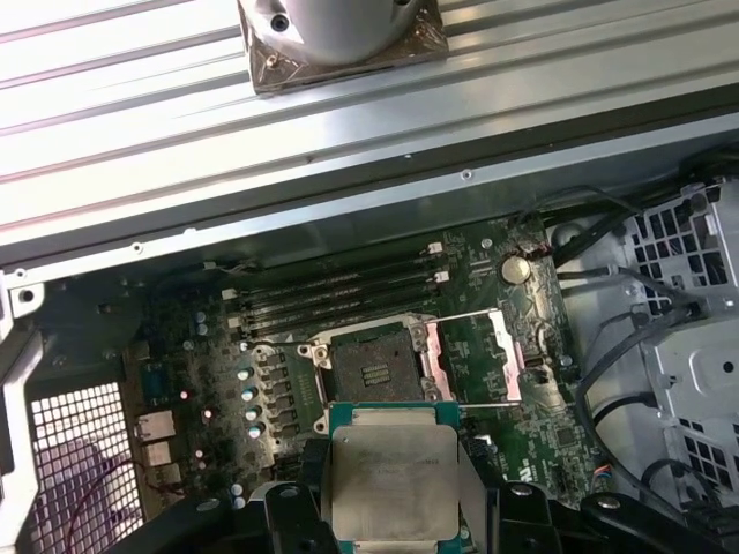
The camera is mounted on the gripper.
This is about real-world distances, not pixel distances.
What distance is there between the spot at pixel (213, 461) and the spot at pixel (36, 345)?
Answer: Approximately 160 mm.
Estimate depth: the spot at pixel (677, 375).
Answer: Approximately 243 mm.
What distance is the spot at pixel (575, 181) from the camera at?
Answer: Approximately 272 mm.
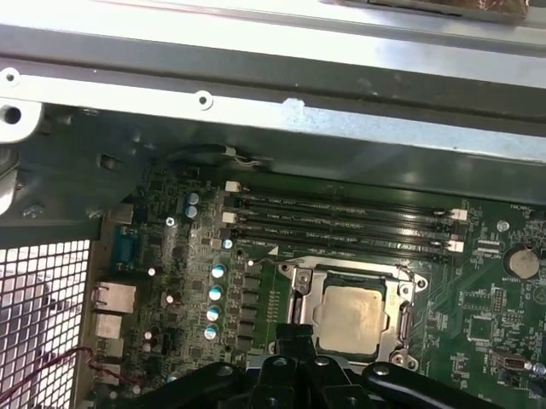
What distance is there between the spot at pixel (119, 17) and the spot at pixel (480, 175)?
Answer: Approximately 272 mm.
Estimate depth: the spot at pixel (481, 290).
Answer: Approximately 231 mm.
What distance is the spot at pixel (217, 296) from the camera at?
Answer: Approximately 223 mm.
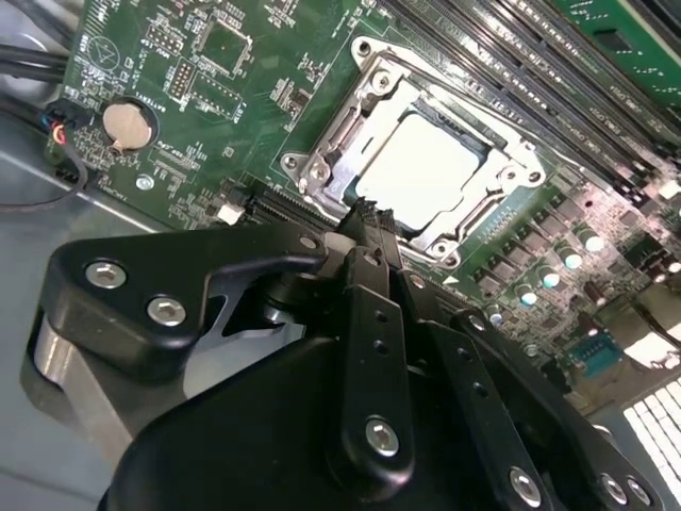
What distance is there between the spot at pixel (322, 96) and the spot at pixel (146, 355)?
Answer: Approximately 135 mm.
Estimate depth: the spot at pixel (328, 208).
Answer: Approximately 198 mm.
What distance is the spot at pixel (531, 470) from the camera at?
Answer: Approximately 68 mm.
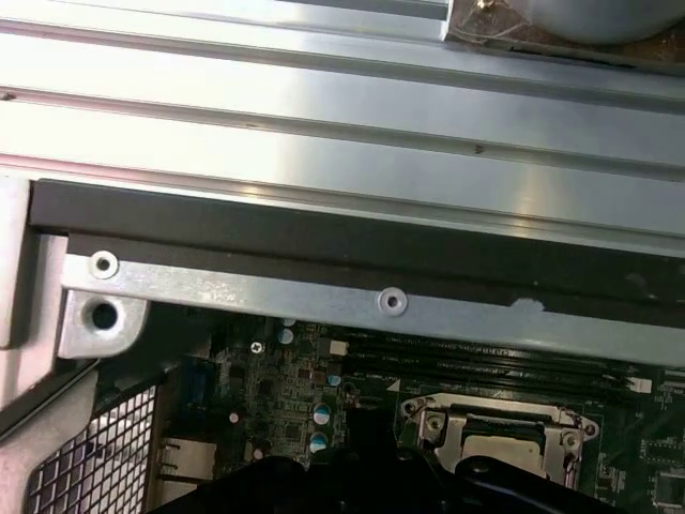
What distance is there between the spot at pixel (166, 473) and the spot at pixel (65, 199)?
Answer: Approximately 161 mm.
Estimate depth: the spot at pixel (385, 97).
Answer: Approximately 247 mm.
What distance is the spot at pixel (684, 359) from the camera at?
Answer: Approximately 72 mm.
